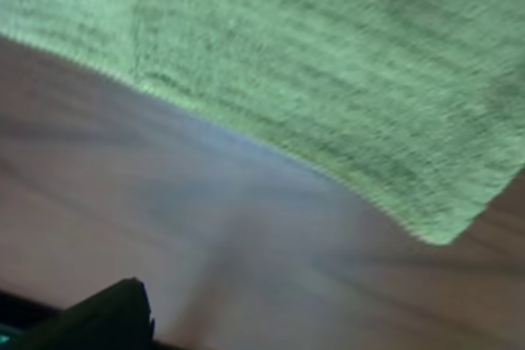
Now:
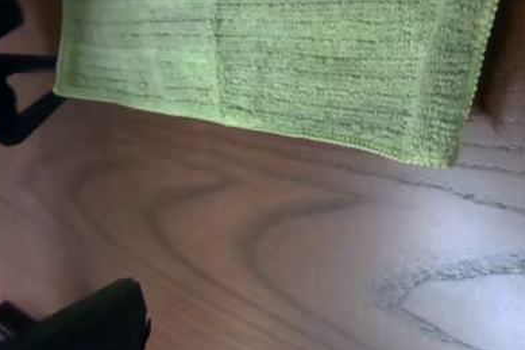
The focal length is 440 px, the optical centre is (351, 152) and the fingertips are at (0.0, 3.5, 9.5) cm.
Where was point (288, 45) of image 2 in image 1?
[263, 38]
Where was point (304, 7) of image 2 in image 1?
[303, 7]
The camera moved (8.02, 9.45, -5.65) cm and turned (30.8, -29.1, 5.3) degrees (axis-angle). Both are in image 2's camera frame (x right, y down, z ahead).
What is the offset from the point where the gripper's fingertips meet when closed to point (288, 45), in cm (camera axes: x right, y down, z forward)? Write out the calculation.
Match in image 1: (263, 38)
Lens distortion: small
Corrected for the turn = (263, 38) rotated by (-30.8, 29.1, -5.3) degrees = (499, 284)
Parallax in y = 284 − 45 = 239 px
Pixels from centre = 284 − 152 = 132 px
Depth = (focal length × move down − pixels from centre × move ahead) / parallax = (440 × 9.45 − 132 × (-5.65)) / 239 = (4158 − (-745.8)) / 239 = 4903.8 / 239 = 20.5 cm
Right of the camera = (x − centre x) × depth / focal length = (288 − 351) × 20.5 / 440 = -2.9 cm
Down from the camera = (y − centre y) × depth / focal length = (45 − 152) × 20.5 / 440 = -5.0 cm
From the fingertips = (right, down, depth) − fingertips = (-2.9, -5.0, 20.5) − (0.0, 3.5, 9.5) = (-2.9, -8.5, 11.0) cm
Would the fingertips close on that exact spot? no
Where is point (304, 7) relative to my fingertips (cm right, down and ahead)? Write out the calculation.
Match in image 1: (303, 7)
Lens distortion: small
Corrected for the turn = (303, 7) rotated by (-30.8, 29.1, -5.3) degrees = (538, 248)
Parallax in y = 248 − 7 = 241 px
Pixels from centre = 248 − 152 = 96 px
Depth = (focal length × move down − pixels from centre × move ahead) / parallax = (440 × 9.45 − 96 × (-5.65)) / 241 = (4158 − (-542.4)) / 241 = 4700.4 / 241 = 19.5 cm
Right of the camera = (x − centre x) × depth / focal length = (304 − 351) × 19.5 / 440 = -2.1 cm
Down from the camera = (y − centre y) × depth / focal length = (7 − 152) × 19.5 / 440 = -6.4 cm
From the fingertips = (right, down, depth) − fingertips = (-2.1, -6.4, 19.5) − (0.0, 3.5, 9.5) = (-2.1, -9.9, 10.0) cm
Would the fingertips close on that exact spot? no
